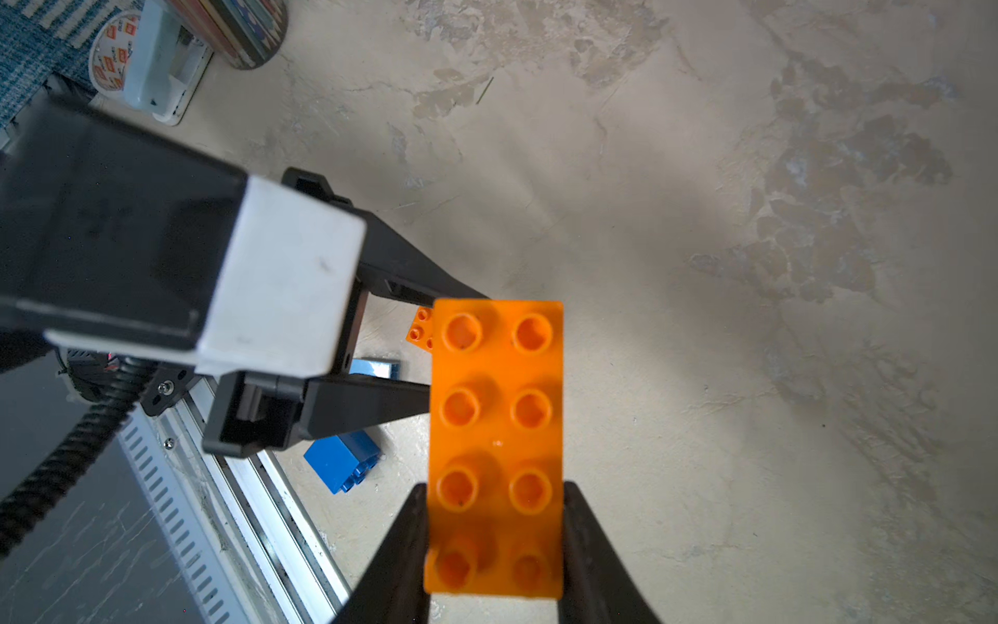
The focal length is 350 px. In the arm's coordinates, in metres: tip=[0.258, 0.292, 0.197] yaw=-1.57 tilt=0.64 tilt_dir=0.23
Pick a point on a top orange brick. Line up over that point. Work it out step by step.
Top orange brick: pixel (497, 411)
Going straight down, the gripper lands at: (495, 509)
Gap right in the image ≈ 0.003 m
Gap up in the image ≈ 0.026 m
Image right, in the arm's axes = (cos(yaw), sin(yaw)) = (cos(-1.57), sin(-1.57)) = (0.001, -1.000)
Image up, in the arm's axes = (-sin(yaw), cos(yaw)) = (1.000, 0.001)
Move = gap right * image right + gap up * image up = 0.003 * (0.001, -1.000) + 0.026 * (1.000, 0.001) = (0.026, -0.003) m
Target = tip + move = (0.258, 0.292) + (0.026, -0.003) = (0.284, 0.289) m
Distance to move = sqrt(0.026^2 + (-0.003)^2) = 0.026 m
Lined up already (within 0.02 m)? 0.026 >= 0.02, so no
